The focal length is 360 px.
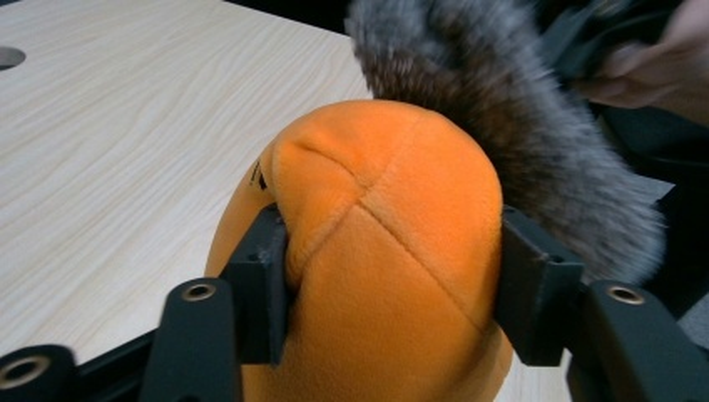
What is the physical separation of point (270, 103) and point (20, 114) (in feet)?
0.610

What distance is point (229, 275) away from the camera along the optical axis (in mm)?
71

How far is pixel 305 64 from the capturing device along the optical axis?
39.1cm

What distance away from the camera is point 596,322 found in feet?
0.202

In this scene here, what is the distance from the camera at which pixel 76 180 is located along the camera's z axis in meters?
0.238

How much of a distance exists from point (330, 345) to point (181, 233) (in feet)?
0.582

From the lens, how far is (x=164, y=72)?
1.113 feet

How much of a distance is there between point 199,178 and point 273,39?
0.781 feet

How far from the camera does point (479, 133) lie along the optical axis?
0.388ft

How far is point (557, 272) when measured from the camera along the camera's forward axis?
68mm

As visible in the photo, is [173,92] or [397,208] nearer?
[397,208]

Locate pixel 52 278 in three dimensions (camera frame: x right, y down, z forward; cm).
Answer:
(-16.0, 4.1, 19.1)

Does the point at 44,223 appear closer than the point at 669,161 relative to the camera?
Yes

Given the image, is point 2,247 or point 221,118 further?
point 221,118

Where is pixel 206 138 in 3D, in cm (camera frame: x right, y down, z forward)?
(-11.6, -5.0, 28.5)

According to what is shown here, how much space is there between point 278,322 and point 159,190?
205 mm

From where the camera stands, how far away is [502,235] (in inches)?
3.39
